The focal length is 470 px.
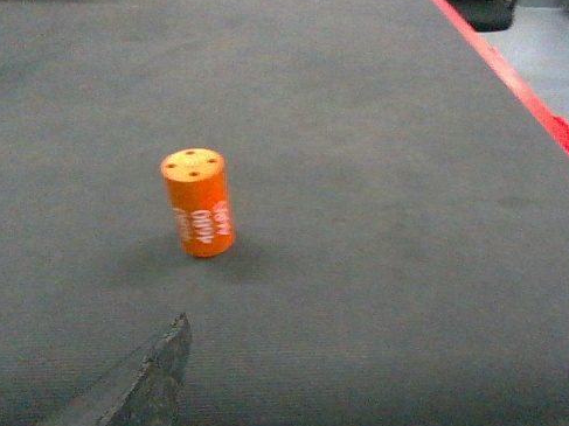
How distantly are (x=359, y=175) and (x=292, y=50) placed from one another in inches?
15.75

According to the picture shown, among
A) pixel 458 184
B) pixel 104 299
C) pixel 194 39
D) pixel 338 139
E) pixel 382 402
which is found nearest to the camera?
pixel 382 402

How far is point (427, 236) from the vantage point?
418 millimetres

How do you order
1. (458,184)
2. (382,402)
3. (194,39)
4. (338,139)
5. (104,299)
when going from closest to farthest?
(382,402) → (104,299) → (458,184) → (338,139) → (194,39)

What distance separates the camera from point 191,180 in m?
0.351

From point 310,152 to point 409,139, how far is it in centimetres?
12.6

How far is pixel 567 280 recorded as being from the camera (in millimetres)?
370

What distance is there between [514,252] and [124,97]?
1.746 feet

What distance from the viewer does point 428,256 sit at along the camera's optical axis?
0.396 metres

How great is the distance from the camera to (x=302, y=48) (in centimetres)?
82.5

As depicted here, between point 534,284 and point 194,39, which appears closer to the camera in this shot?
point 534,284

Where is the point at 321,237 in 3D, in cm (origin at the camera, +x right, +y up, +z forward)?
(3.4, -2.2, 41.8)

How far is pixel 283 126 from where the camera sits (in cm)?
59.3

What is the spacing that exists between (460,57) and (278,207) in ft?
1.733

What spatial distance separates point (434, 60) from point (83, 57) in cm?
57.4

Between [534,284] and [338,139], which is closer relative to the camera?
[534,284]

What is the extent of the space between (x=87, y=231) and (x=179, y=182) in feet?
0.436

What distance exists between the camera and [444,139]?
22.18 inches

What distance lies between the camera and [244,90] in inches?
26.85

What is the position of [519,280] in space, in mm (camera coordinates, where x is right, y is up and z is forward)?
(194, -56, 371)

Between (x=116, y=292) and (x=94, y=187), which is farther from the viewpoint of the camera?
(x=94, y=187)

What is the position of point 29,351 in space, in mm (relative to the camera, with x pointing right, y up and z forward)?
(-175, -97, 336)

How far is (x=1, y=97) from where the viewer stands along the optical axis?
2.190 feet
